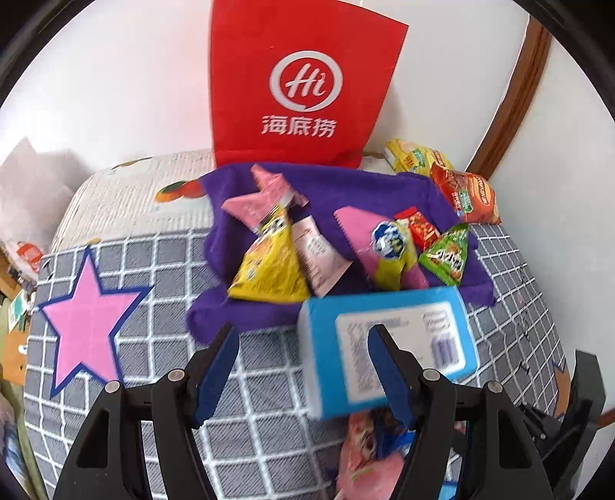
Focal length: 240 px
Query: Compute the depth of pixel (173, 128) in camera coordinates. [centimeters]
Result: Its depth is about 31.2 cm.
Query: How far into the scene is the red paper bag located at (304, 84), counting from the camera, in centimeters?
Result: I'd say 21.5 cm.
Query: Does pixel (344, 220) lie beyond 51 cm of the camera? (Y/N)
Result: N
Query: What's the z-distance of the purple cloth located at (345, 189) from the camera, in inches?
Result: Roughly 12.8 in.
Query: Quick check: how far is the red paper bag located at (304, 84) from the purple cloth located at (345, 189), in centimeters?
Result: They're about 16.1 cm apart.
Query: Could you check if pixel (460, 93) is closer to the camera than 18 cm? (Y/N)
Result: N
